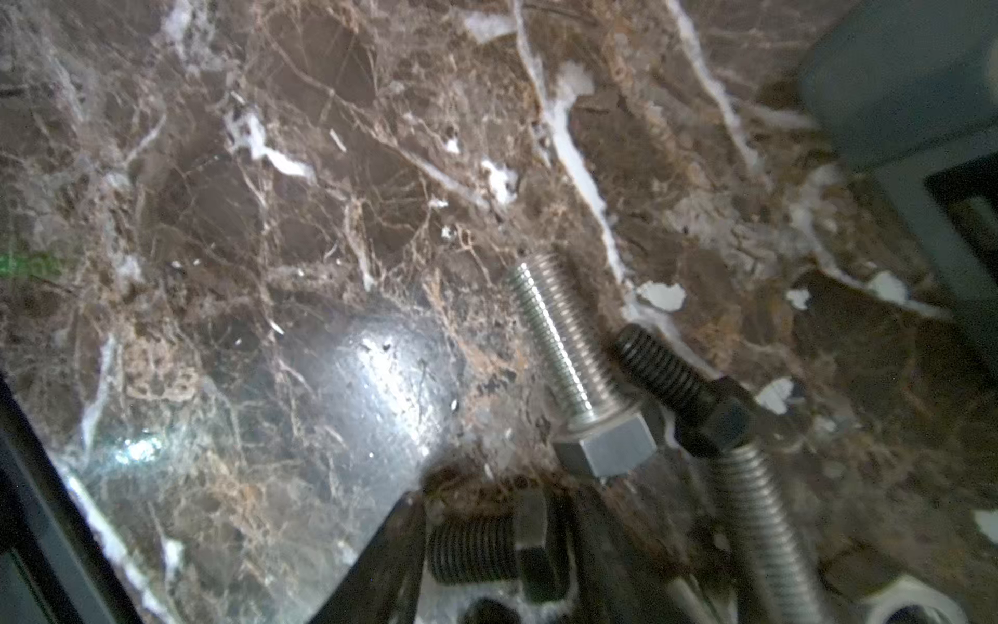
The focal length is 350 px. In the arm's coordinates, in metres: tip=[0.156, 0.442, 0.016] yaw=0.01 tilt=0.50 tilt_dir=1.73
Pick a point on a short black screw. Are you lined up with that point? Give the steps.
Short black screw: pixel (481, 545)
Where the gripper would land: (496, 503)
Error right in the picture ≈ -0.004 m
Error up in the picture ≈ -0.007 m
Picture right, in the arm's axes = (cos(yaw), sin(yaw)) = (cos(0.01), sin(0.01)) = (1.000, 0.010)
Picture up, in the arm's axes = (-sin(yaw), cos(yaw)) = (-0.010, 1.000)
Move = error right × picture right + error up × picture up = -0.004 × (1.000, 0.010) + (-0.007) × (-0.010, 1.000) = (-0.004, -0.007) m
Goal = tip + move = (0.156, 0.442) + (-0.004, -0.007) = (0.152, 0.435) m
Length of the move = √((-0.004)² + (-0.007)²) = 0.008 m
Lined up (within 0.02 m)? 0.008 < 0.02, so yes
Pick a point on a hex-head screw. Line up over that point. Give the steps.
Hex-head screw: pixel (572, 356)
Where the gripper would land: (496, 503)
Error right in the picture ≈ 0.019 m
Error up in the picture ≈ 0.040 m
Picture right, in the arm's axes = (cos(yaw), sin(yaw)) = (cos(0.01), sin(0.01)) = (1.000, 0.010)
Picture up, in the arm's axes = (-sin(yaw), cos(yaw)) = (-0.010, 1.000)
Move = error right × picture right + error up × picture up = 0.019 × (1.000, 0.010) + 0.040 × (-0.010, 1.000) = (0.019, 0.040) m
Goal = tip + move = (0.156, 0.442) + (0.019, 0.040) = (0.175, 0.482) m
Length of the move = √(0.019² + 0.040²) = 0.044 m
Lined up already (within 0.02 m)? 0.044 ≥ 0.02, so no
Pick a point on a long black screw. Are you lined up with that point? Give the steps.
Long black screw: pixel (674, 378)
Where the gripper would land: (496, 503)
Error right in the picture ≈ 0.043 m
Error up in the picture ≈ 0.035 m
Picture right, in the arm's axes = (cos(yaw), sin(yaw)) = (cos(0.01), sin(0.01)) = (1.000, 0.010)
Picture up, in the arm's axes = (-sin(yaw), cos(yaw)) = (-0.010, 1.000)
Move = error right × picture right + error up × picture up = 0.043 × (1.000, 0.010) + 0.035 × (-0.010, 1.000) = (0.043, 0.035) m
Goal = tip + move = (0.156, 0.442) + (0.043, 0.035) = (0.199, 0.477) m
Length of the move = √(0.043² + 0.035²) = 0.055 m
Lined up (within 0.02 m)? 0.055 ≥ 0.02, so no
